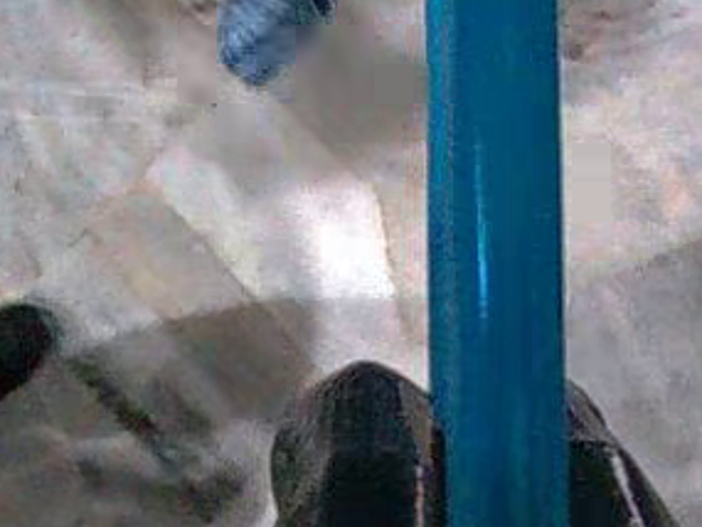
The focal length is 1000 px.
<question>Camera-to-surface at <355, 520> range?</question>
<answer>The camera is 6.6cm from the surface at <355, 520>.</answer>
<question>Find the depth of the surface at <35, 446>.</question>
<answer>The depth is 76.4cm.</answer>
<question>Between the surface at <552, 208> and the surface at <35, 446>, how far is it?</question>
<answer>roughly 76.0cm</answer>
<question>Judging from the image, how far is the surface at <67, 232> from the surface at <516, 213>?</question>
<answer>I get 81.1cm.</answer>
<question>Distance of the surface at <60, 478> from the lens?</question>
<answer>Around 75.5cm.</answer>
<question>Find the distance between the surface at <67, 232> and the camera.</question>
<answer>Depth: 83.5cm.</answer>
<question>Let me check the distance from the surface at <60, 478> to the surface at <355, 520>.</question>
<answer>Close to 73.9cm.</answer>
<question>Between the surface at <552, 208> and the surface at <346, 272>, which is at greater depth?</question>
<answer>It's the surface at <346, 272>.</answer>
